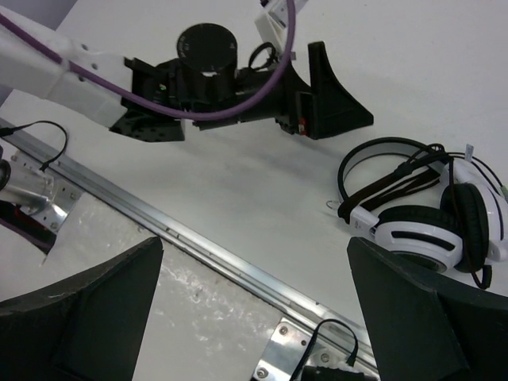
The headphones located at (463, 233) lie at roughly 327mm from the camera.
Measured left/right from the fingertips, the headphones located at (463, 233) sit 220mm right.
Ignoring sideways offset, the ear cup located at (468, 198) is ahead of the fingertips along the gripper's axis by 135mm.
Relative to the end effector, the ear cup located at (468, 198) falls on the right.
